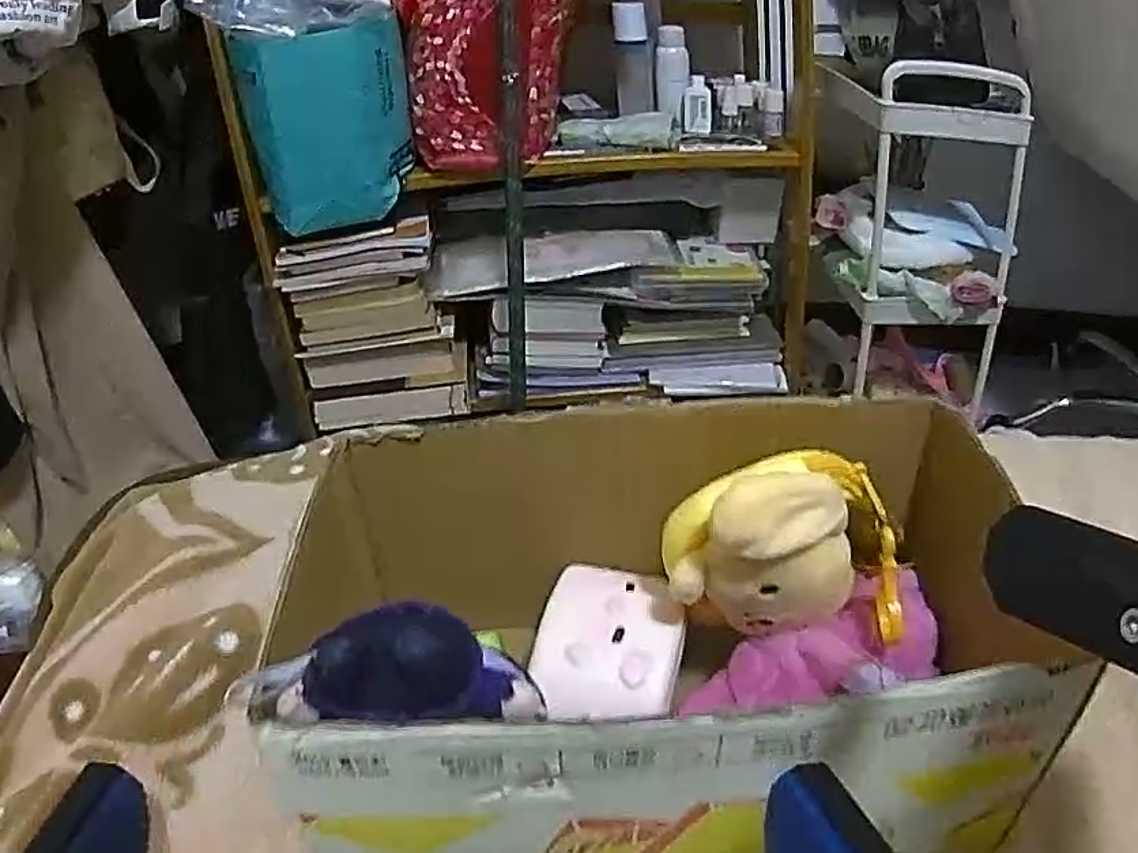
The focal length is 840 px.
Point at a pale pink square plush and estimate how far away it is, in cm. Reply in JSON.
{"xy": [607, 644], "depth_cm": 28.9}
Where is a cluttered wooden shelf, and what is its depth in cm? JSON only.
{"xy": [512, 134], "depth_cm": 81.0}
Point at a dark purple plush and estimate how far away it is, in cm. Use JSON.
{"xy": [396, 664], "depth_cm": 19.5}
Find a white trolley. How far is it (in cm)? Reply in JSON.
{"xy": [934, 242], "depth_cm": 80.9}
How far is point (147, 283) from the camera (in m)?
0.988
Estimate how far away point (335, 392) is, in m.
1.091
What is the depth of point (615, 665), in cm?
28.4
